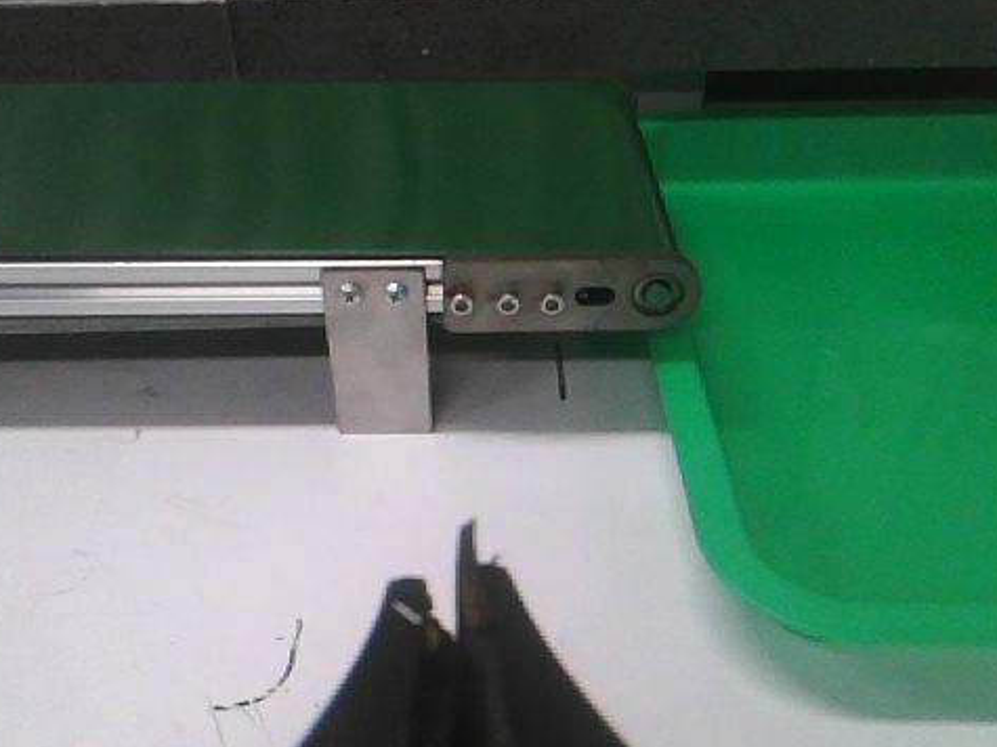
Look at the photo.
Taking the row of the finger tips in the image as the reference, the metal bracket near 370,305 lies above it.
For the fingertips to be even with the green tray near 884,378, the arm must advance 26 cm.
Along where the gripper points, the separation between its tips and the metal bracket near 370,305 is 22 cm.
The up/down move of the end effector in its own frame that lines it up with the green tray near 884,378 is 7 cm down.
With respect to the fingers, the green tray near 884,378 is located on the right.
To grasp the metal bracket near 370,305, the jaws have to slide left.
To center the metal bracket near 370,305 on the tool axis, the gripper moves 2 cm to the left and 3 cm down.
